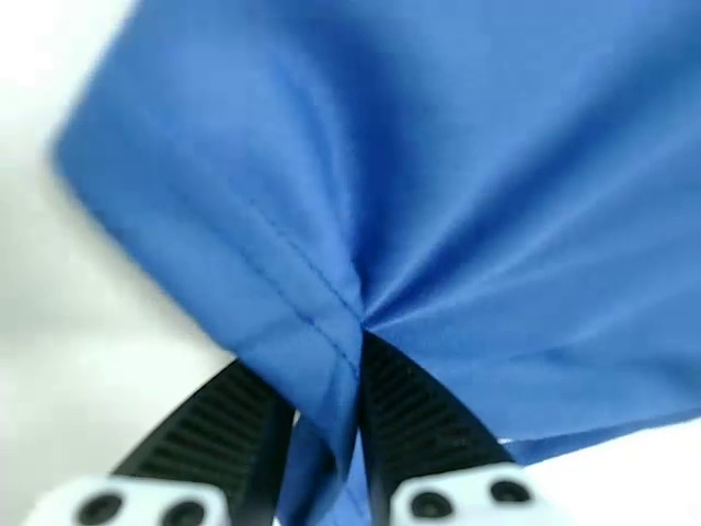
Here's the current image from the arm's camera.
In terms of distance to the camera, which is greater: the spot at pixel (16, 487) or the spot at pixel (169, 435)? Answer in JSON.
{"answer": "spot at pixel (16, 487)"}
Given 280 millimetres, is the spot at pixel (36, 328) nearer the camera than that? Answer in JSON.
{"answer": true}
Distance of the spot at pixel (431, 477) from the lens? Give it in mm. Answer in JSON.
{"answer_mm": 80}
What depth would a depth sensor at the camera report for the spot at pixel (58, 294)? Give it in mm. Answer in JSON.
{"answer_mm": 112}
